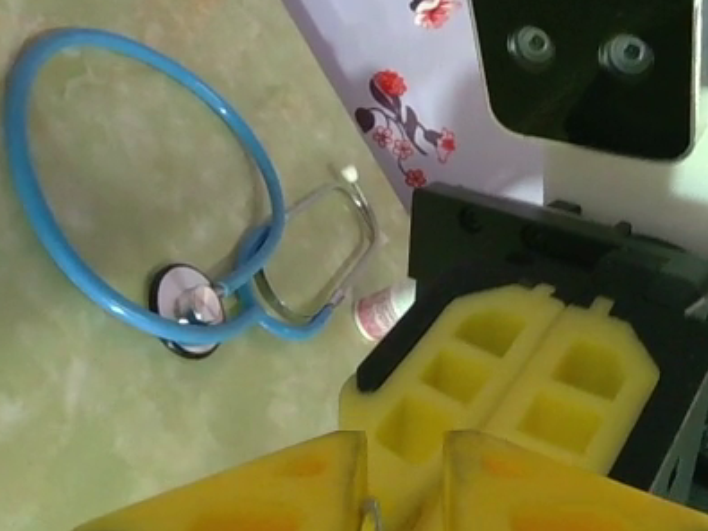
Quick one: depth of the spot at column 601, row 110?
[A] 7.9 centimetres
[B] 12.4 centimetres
[B] 12.4 centimetres
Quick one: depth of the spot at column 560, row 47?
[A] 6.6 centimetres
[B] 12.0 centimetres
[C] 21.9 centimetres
[B] 12.0 centimetres
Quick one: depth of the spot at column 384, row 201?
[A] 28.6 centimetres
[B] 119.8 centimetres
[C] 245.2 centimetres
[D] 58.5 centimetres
[D] 58.5 centimetres
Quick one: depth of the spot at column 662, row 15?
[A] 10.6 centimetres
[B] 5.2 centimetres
[A] 10.6 centimetres
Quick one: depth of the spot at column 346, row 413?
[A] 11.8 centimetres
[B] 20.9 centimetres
[A] 11.8 centimetres
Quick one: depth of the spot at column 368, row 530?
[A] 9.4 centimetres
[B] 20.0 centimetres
[A] 9.4 centimetres
